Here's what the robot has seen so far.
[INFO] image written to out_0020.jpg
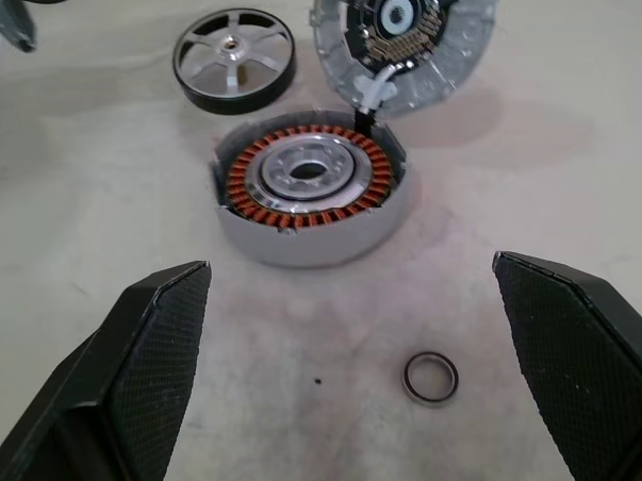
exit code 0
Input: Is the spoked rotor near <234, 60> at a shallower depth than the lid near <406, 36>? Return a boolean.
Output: false
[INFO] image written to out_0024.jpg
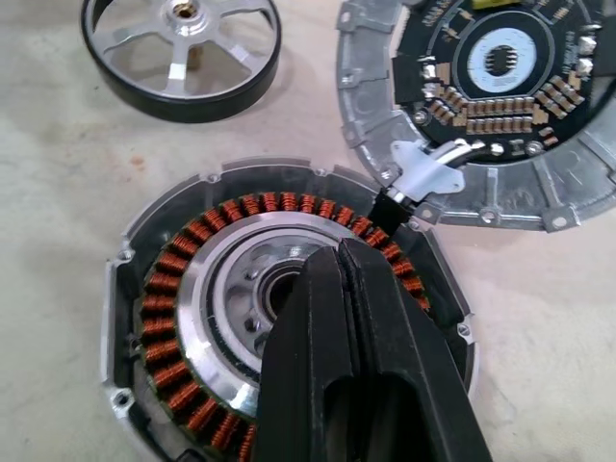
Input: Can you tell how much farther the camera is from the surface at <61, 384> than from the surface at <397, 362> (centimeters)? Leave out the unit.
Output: 4.9
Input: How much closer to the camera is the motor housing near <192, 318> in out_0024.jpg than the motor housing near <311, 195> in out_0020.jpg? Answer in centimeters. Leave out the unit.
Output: 9.3
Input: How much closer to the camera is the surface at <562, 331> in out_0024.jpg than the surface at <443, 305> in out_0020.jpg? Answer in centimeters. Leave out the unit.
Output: 3.8
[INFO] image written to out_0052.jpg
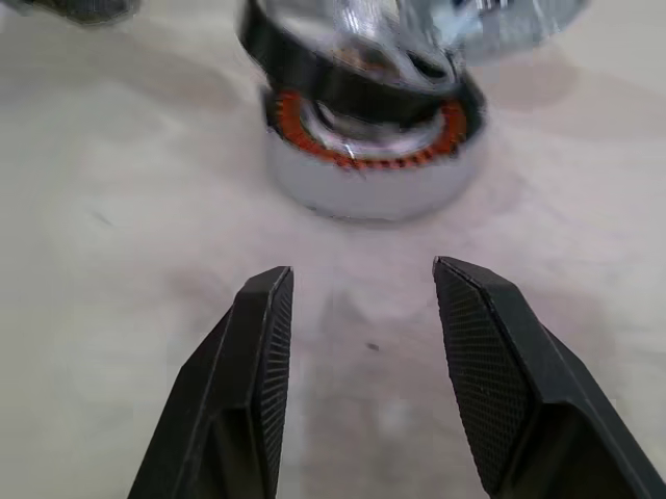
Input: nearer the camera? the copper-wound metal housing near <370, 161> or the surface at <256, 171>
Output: copper-wound metal housing near <370, 161>
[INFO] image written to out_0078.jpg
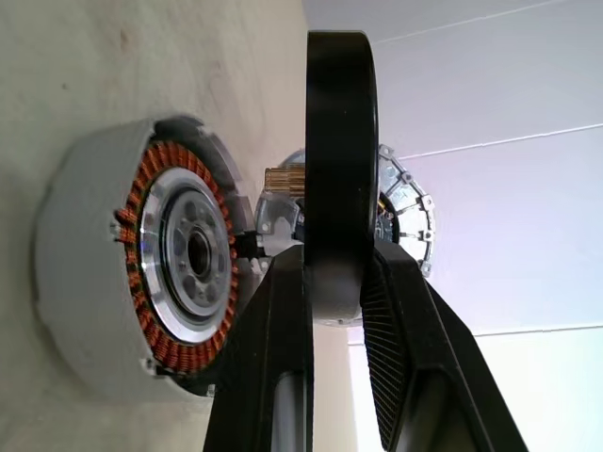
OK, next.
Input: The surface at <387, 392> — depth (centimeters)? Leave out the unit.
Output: 6.6
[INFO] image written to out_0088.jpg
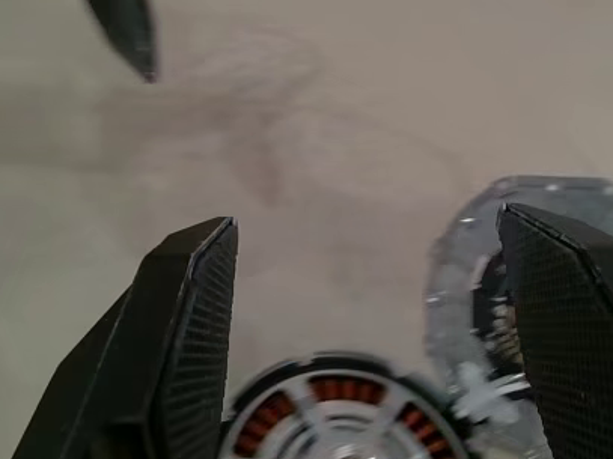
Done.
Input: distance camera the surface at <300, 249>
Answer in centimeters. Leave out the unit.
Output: 28.6
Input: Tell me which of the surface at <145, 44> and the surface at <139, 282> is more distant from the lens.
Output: surface at <145, 44>
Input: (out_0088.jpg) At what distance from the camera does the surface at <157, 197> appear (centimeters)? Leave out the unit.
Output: 30.3
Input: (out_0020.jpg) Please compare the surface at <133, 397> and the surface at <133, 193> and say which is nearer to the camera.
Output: surface at <133, 397>
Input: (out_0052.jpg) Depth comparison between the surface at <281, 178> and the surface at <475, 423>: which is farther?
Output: surface at <281, 178>
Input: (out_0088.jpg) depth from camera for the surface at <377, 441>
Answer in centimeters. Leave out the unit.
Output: 19.7
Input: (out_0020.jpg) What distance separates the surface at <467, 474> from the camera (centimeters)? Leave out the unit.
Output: 13.7
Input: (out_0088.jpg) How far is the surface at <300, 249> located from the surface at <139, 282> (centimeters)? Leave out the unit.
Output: 21.2
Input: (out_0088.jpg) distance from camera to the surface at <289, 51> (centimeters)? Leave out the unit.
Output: 42.4
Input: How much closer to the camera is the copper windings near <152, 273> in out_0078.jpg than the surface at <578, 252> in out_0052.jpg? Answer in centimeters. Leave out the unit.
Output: 4.6
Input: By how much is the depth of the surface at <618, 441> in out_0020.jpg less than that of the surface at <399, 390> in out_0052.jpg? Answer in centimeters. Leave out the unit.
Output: 6.6
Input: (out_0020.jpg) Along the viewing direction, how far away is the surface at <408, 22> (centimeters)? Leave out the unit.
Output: 19.4
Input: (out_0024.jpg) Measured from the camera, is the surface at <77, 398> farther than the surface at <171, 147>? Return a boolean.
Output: false
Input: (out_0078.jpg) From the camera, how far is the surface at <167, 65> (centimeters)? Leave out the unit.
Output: 18.2
